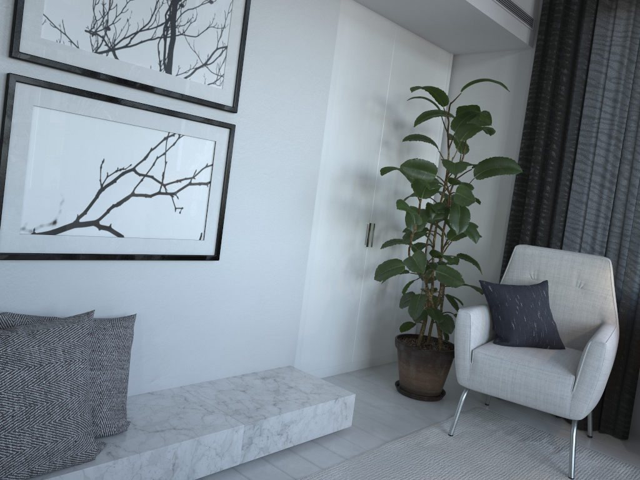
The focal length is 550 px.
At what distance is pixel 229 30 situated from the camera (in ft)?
6.67

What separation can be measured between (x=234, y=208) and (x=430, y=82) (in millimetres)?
1630

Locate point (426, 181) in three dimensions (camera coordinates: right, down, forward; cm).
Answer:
(48, -16, 249)

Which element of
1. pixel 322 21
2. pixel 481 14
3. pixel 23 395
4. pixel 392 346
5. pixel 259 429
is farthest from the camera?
pixel 392 346

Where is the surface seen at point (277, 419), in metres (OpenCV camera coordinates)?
(-0.15, 0.70, 1.93)

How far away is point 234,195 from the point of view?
7.10 feet

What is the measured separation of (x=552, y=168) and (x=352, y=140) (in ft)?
3.36

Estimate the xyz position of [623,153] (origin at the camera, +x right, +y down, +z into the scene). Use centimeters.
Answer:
(140, -30, 256)

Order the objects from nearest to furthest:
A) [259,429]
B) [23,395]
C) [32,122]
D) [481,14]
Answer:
[23,395]
[32,122]
[259,429]
[481,14]

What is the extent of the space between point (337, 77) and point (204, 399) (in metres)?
1.57

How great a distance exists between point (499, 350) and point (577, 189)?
0.98 meters

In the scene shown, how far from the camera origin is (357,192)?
113 inches

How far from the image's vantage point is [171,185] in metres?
1.94

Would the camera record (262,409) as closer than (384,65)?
Yes

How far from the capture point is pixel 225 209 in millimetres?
2114

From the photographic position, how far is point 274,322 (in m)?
2.40

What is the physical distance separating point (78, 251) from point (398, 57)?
198 centimetres

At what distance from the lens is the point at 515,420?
262 cm

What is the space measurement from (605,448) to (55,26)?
2.67m

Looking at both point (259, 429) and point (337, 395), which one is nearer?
point (259, 429)

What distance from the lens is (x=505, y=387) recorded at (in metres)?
2.21

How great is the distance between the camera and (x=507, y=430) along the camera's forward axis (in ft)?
8.10
